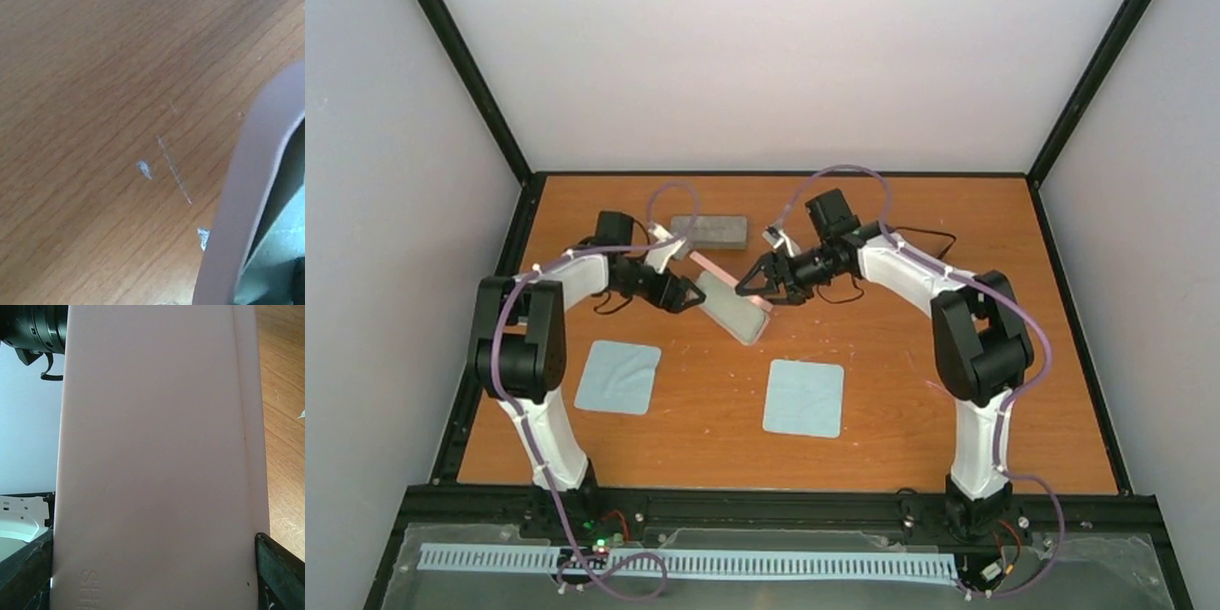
> I'd like to know which is nearer the camera: the spot at pixel <291, 50> or the spot at pixel <56, 193>.
Should be the spot at pixel <56, 193>.
> What is the Euclidean distance between the spot at pixel <13, 193> and the spot at pixel <219, 147>? No need to be exact.
Looks like 9 cm.
> The spot at pixel <219, 147> or the spot at pixel <23, 18>, which one's closer?
Pretty sure it's the spot at pixel <23, 18>.
> Can you tell how far the spot at pixel <191, 206> is from the camera? No need to be exact.
Somewhere near 17 cm.
